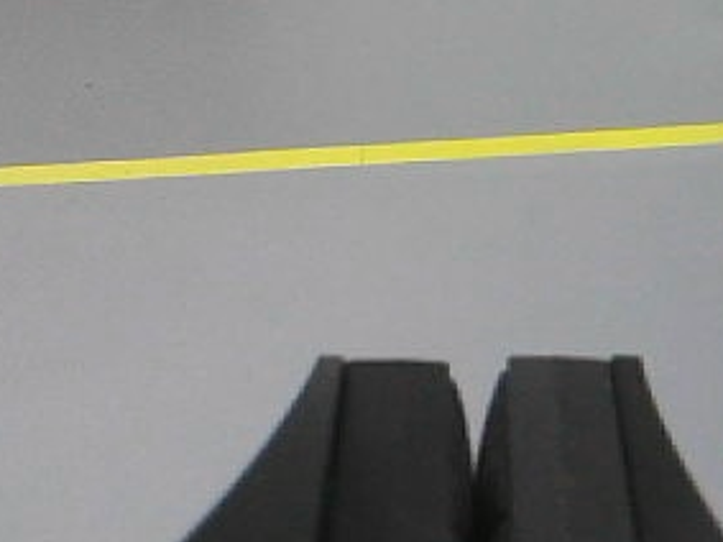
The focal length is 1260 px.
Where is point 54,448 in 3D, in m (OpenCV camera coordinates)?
(-0.324, 0.185, 1.423)

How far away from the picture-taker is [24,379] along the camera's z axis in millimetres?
1520

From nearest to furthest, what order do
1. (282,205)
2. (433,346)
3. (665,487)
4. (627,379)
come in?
(665,487) → (627,379) → (433,346) → (282,205)

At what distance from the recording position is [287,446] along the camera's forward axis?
0.389 feet

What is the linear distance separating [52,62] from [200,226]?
599 mm

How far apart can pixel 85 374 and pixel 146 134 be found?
54.1cm

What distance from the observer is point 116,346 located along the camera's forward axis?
1.545 metres

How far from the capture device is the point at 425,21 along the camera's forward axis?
2170mm

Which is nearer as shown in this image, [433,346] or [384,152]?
[433,346]

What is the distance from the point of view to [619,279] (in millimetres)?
1548

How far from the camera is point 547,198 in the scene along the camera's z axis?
66.98 inches

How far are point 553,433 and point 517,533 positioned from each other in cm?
1.4

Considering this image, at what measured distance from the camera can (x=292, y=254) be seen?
1.660 meters

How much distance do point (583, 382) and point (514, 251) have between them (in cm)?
150.1

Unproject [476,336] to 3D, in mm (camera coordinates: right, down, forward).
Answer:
(133, 76, 1490)

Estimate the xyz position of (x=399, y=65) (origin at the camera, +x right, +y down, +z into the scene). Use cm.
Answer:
(6.0, -33.6, 205.5)

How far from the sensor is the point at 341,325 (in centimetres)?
153.3

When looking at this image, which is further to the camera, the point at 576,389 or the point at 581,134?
the point at 581,134

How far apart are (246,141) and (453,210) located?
372 mm

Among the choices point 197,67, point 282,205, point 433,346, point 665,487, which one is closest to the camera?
point 665,487

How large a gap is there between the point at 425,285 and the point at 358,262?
0.335ft

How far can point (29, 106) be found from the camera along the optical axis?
6.712 ft

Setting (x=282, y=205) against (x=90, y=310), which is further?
(x=282, y=205)
